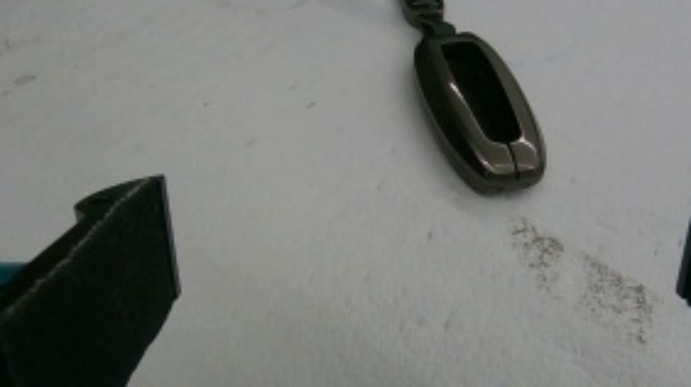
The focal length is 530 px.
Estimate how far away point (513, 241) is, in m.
0.18
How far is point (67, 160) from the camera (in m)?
0.20
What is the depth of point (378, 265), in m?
0.17
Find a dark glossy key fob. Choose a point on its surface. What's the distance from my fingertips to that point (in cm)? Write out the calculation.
Where the fingertips would meet: at (411, 204), depth ≈ 11.2 cm
Dark glossy key fob: at (476, 106), depth ≈ 20.3 cm
Forward = object depth − fingertip depth = 20.3 − 11.2 = 9.1 cm
Right of the fingertips ≈ 3.2 cm
Down from the fingertips ≈ -3.2 cm
Distance = √(forward² + right² + down²) = √(9.1² + 3.2² + (-3.2)²) = 10.2 cm
